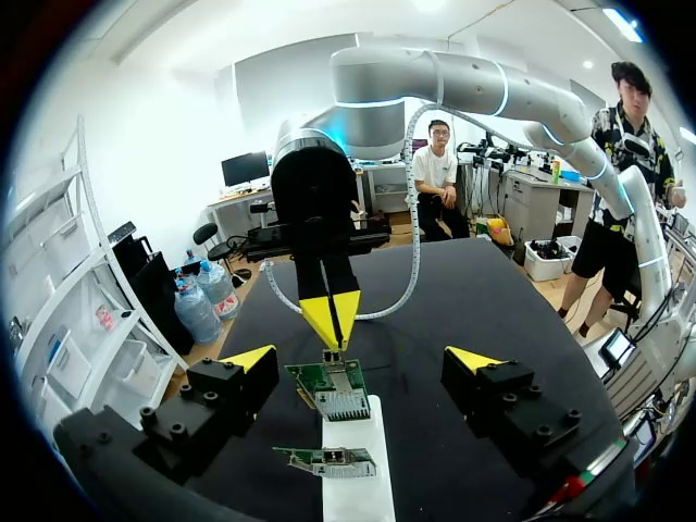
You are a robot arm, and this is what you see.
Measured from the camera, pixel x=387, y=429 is 9.5 inches away.
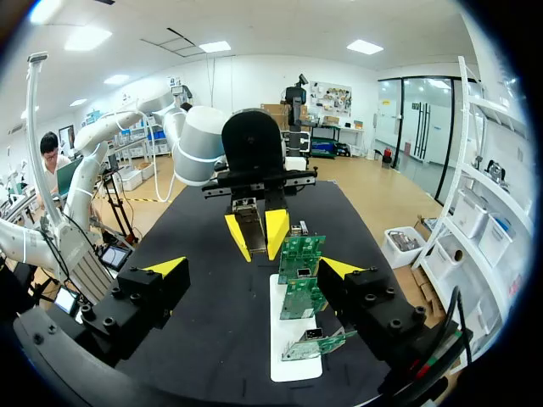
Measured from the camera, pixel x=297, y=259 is 10.8 inches away.
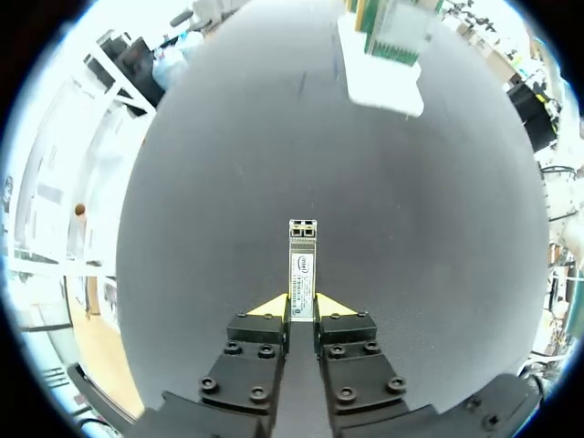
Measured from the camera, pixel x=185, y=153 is 5.8 inches away.
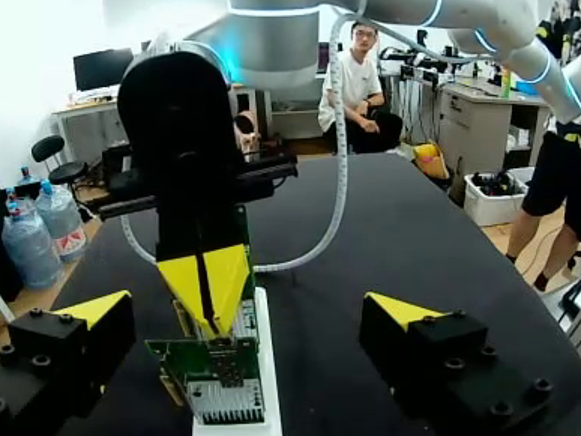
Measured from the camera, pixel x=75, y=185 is 96.2 inches away.
